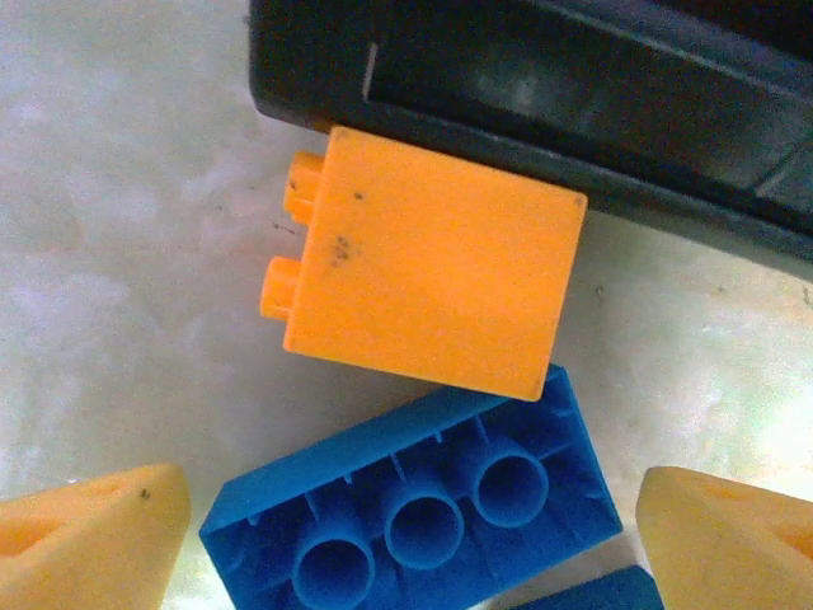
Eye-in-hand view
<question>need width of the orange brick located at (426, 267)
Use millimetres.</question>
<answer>approximately 38 millimetres</answer>
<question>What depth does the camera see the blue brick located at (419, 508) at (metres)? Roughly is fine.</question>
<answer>approximately 0.08 metres</answer>
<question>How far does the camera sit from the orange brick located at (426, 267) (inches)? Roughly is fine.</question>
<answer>approximately 3 inches</answer>
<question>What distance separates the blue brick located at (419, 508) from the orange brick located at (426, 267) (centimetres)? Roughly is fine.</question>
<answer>approximately 4 centimetres</answer>
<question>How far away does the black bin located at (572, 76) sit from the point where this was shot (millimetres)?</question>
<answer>approximately 63 millimetres</answer>
